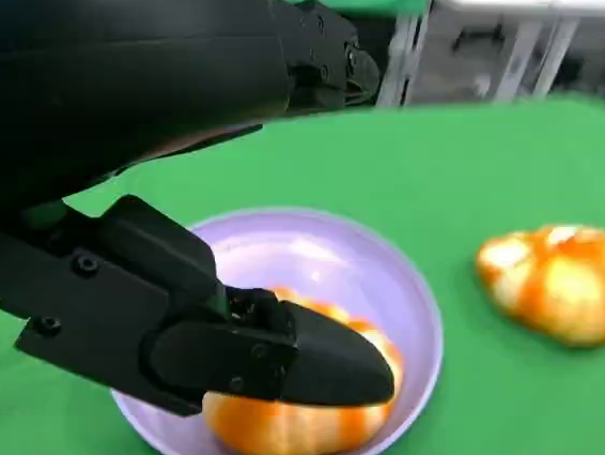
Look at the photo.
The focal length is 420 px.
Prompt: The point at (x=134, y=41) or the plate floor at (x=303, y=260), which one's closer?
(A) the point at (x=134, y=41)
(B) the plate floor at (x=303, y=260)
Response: A

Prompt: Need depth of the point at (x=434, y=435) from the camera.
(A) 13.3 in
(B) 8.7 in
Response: B

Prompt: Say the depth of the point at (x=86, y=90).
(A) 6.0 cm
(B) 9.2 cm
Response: A

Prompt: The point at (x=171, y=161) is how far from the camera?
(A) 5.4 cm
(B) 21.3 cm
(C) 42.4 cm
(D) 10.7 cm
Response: C

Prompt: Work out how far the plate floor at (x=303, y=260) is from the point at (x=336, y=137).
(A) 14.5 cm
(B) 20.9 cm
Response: B

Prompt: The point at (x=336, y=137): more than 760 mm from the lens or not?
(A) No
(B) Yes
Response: A

